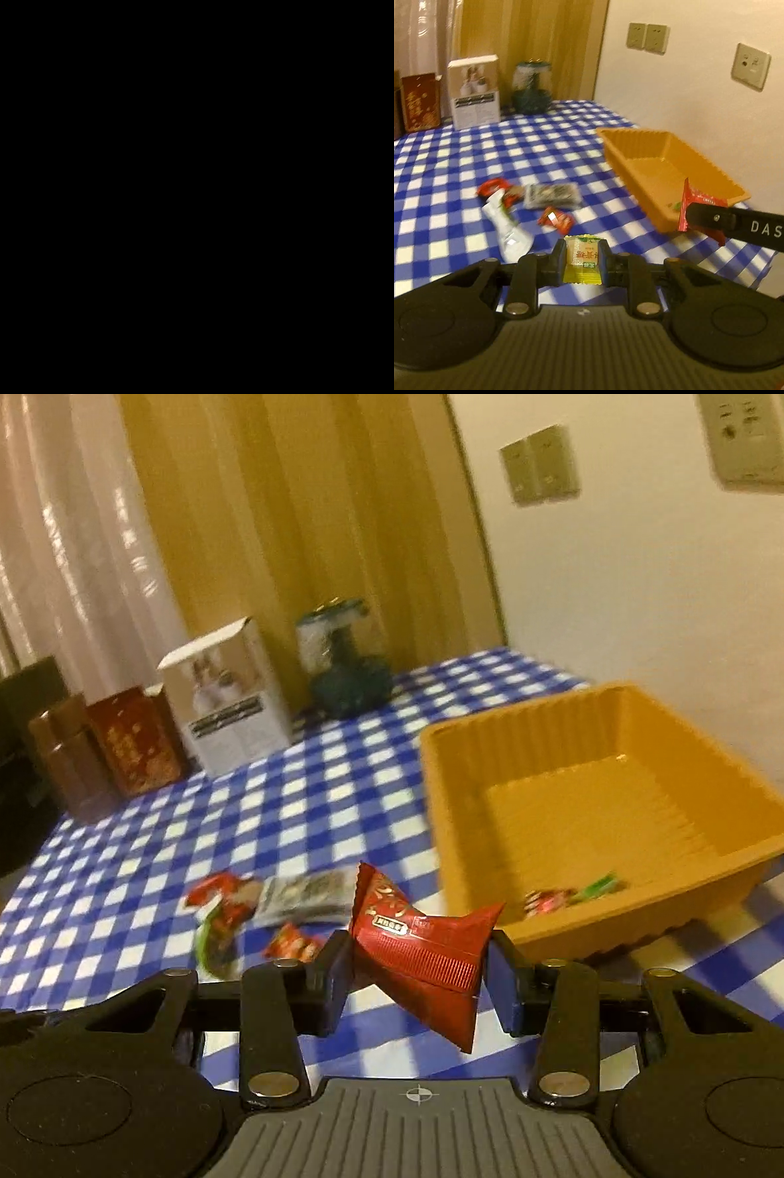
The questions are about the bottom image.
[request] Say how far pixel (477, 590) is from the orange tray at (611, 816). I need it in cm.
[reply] Roughly 55.6 centimetres.
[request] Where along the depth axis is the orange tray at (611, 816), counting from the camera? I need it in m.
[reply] Roughly 0.367 metres.
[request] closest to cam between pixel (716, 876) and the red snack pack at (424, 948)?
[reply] The red snack pack at (424, 948).
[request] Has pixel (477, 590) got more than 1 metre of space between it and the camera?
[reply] No.
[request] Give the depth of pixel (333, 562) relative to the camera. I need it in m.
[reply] Roughly 0.728 metres.
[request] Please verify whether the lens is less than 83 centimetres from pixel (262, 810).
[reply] Yes.
